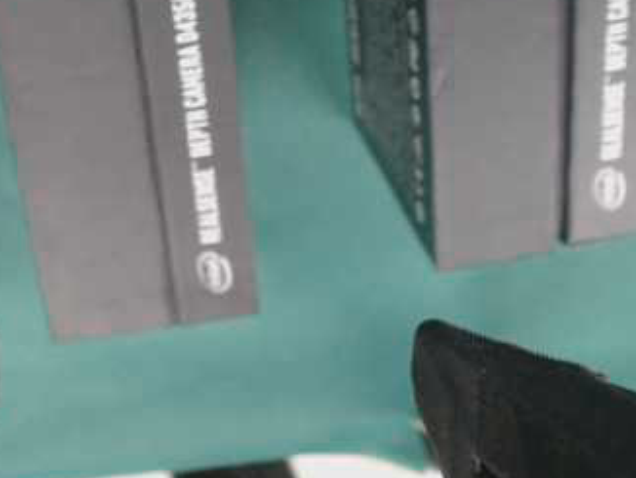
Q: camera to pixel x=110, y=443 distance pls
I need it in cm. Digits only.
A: 42.1
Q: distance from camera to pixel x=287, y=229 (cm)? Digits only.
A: 39.7
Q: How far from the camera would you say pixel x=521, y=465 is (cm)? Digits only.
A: 12.4
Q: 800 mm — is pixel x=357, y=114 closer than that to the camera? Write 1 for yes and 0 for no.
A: 1
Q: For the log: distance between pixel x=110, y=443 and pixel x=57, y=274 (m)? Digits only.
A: 0.144
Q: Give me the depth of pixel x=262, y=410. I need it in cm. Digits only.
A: 42.7
